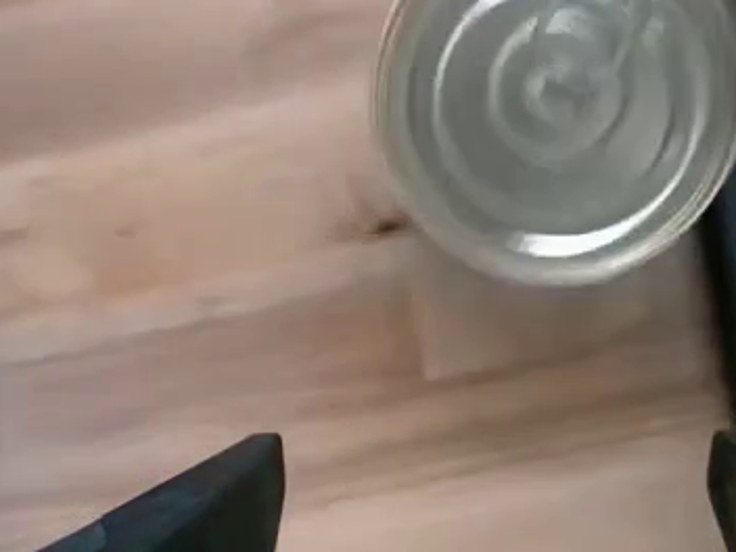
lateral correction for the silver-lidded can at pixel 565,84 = 0.7 in to the right.
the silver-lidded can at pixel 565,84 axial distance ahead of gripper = 2.9 in.
